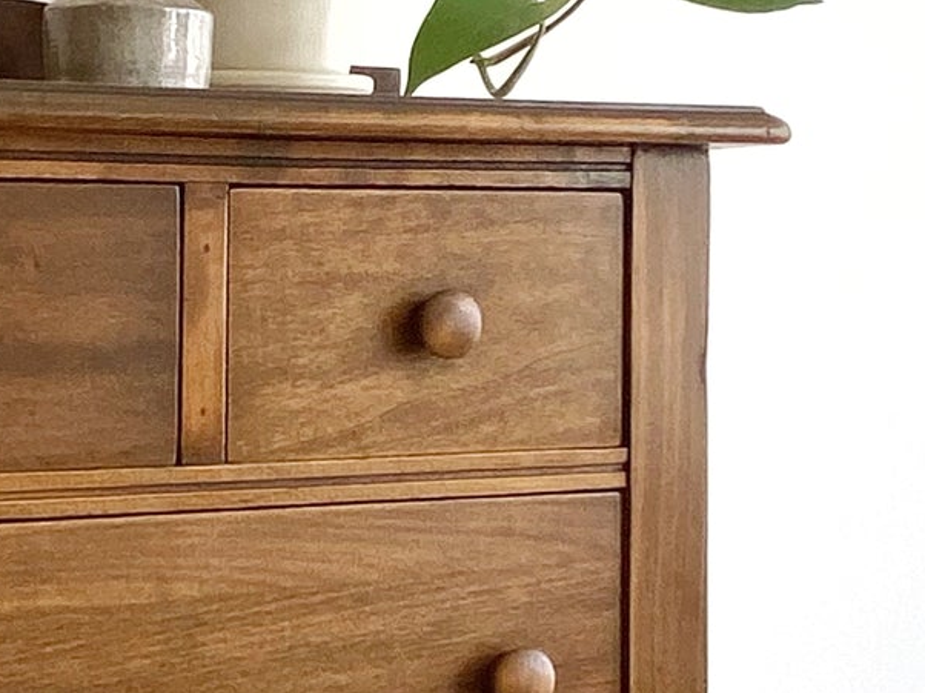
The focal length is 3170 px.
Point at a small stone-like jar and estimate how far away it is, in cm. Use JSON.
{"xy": [128, 39], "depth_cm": 190.0}
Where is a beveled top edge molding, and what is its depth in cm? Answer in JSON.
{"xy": [85, 106], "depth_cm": 176.0}
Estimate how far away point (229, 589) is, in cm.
183.0
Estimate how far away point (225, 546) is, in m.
1.830
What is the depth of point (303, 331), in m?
1.850
